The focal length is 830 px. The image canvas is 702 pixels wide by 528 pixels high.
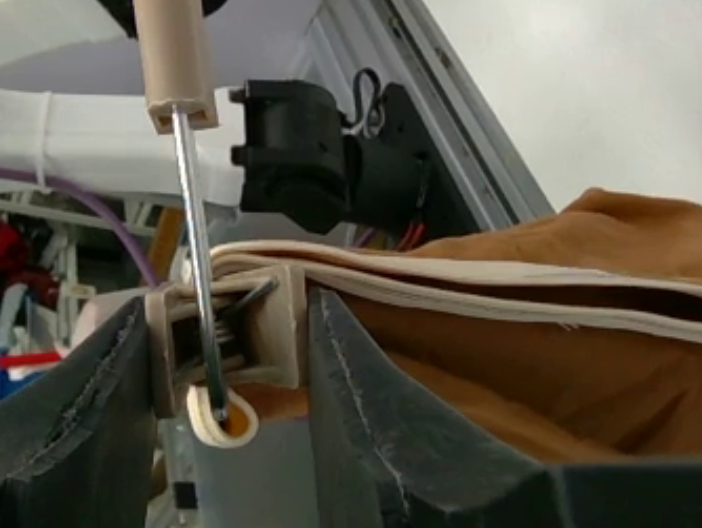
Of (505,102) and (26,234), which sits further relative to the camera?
(26,234)

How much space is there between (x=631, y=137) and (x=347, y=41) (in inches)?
14.05

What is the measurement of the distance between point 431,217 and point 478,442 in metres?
0.507

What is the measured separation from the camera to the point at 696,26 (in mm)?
422

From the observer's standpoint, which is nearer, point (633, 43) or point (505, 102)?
point (633, 43)

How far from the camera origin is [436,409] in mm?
93

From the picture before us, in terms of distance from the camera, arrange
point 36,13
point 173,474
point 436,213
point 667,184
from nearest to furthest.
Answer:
1. point 36,13
2. point 667,184
3. point 436,213
4. point 173,474

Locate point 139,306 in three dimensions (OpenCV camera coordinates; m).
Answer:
(-0.034, 0.007, 0.130)

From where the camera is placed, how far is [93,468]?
0.262 ft

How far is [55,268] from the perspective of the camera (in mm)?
2757

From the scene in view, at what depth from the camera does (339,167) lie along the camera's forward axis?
0.527 metres

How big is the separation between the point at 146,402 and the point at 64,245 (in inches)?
112.33

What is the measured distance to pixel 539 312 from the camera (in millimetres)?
204

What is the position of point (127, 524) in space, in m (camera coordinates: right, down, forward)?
(-0.026, 0.031, 0.097)

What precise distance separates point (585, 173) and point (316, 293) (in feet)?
1.208

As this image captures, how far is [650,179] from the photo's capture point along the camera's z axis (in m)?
0.437

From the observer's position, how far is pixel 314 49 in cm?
80.2

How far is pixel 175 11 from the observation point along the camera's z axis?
5.16 inches

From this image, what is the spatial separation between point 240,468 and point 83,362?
2.450 ft

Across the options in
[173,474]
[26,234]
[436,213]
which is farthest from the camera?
[26,234]

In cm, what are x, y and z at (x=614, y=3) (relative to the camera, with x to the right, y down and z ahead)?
(14.8, -14.7, 47.3)

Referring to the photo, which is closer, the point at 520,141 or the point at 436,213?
the point at 520,141

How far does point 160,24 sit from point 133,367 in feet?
0.186
